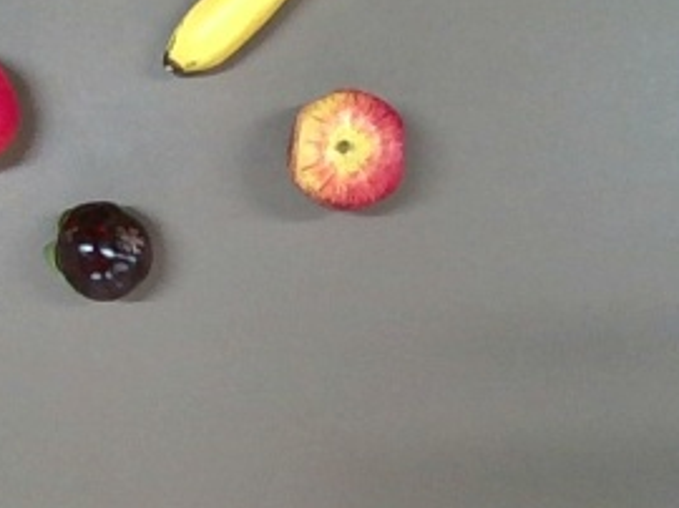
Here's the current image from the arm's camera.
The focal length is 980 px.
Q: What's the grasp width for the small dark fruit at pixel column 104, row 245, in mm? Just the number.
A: 59
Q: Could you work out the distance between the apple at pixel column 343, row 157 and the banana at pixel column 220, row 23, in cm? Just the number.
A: 11.1
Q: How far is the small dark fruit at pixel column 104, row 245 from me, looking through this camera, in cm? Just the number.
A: 58.4
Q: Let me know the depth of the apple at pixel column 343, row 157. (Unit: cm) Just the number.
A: 55.7
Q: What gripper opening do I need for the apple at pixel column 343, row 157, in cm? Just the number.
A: 6.5
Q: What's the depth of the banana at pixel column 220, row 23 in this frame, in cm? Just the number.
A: 57.8
